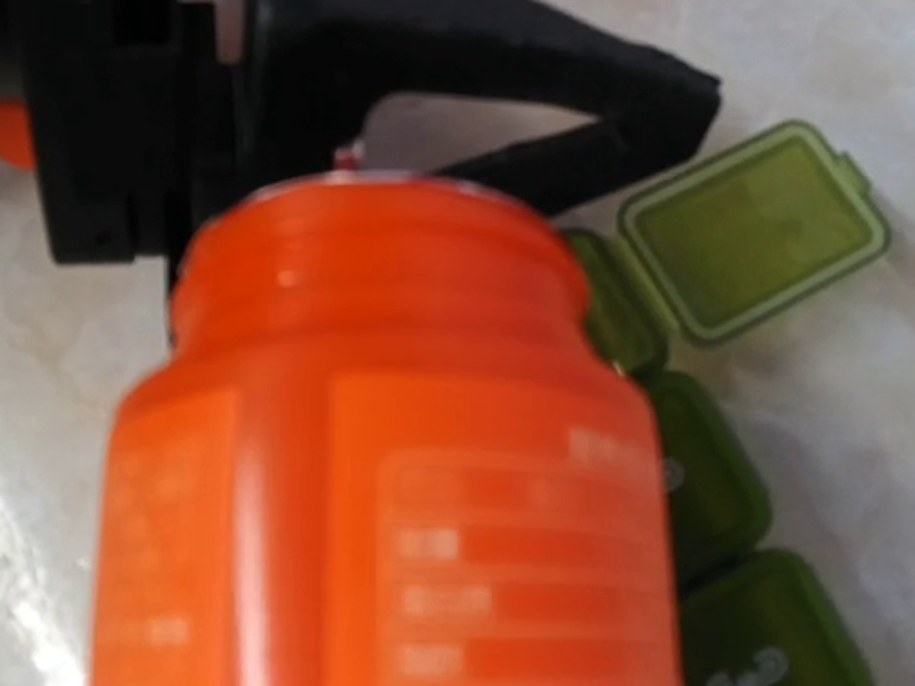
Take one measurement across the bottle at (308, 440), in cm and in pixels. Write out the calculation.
Actual size ~ 4.5 cm
Endpoints: (113, 440), (658, 440)
Apparent size = 658 - 113 = 545 px
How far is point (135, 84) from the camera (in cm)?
11.6
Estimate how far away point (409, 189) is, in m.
0.076
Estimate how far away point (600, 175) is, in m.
0.138
